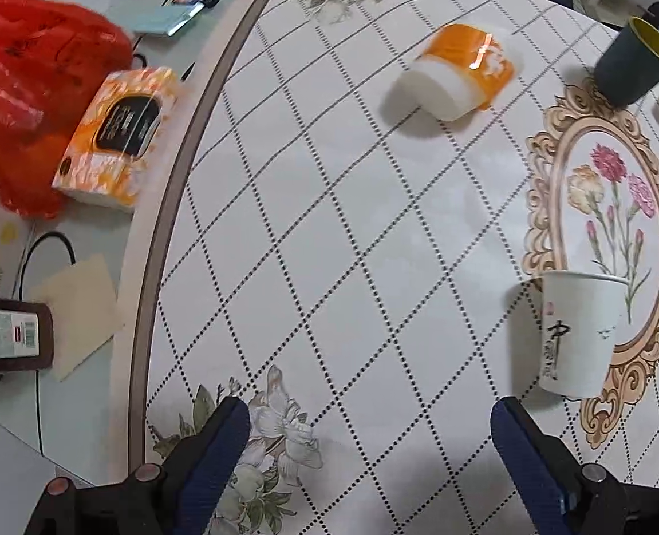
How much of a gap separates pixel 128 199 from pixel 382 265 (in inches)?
8.91

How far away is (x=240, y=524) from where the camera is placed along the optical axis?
9.15 inches

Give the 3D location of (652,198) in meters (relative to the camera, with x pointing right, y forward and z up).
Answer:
(0.335, 0.248, 0.086)

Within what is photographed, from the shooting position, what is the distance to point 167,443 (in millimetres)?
252

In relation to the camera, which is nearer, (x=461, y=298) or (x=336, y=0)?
(x=461, y=298)

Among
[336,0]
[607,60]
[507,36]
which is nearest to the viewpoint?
[507,36]

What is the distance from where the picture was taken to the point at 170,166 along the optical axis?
0.30 metres

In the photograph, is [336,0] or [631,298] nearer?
[631,298]

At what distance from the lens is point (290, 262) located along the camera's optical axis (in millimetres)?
270

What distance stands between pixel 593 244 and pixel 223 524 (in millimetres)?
412

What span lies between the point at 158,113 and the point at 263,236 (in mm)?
159

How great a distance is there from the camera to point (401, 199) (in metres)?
0.27

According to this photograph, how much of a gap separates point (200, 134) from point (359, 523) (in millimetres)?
367

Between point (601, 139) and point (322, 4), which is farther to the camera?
point (322, 4)

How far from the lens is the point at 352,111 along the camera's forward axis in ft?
0.95

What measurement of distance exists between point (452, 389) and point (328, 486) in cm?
12.3

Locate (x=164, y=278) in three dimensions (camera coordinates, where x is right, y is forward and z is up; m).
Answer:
(-0.142, 0.278, -0.006)

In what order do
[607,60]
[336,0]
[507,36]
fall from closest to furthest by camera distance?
1. [507,36]
2. [607,60]
3. [336,0]

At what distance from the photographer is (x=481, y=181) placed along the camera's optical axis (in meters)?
0.27

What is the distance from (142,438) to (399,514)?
0.23 m

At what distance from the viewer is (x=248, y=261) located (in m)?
0.27

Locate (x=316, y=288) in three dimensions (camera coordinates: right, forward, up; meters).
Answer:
(-0.009, 0.264, -0.016)

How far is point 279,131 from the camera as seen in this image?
292 millimetres
